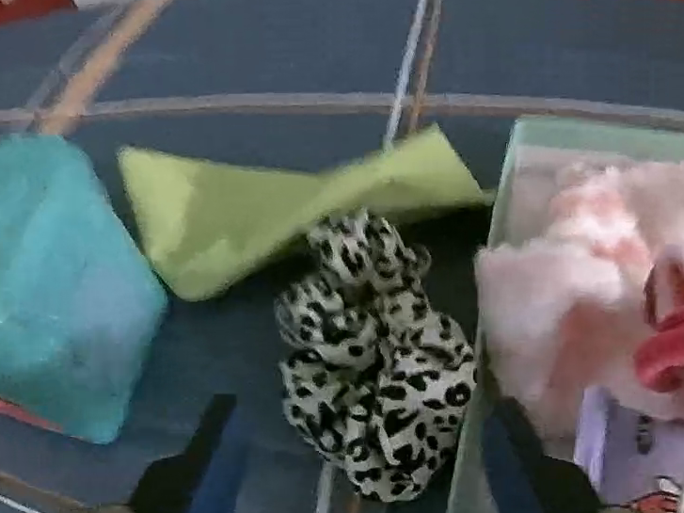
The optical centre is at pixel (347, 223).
Question: Assuming the axes x forward, y right, z down, what is the location of the leopard-print scrunchie in centimeters relative to the camera?
Answer: (17.2, 0.6, 2.3)

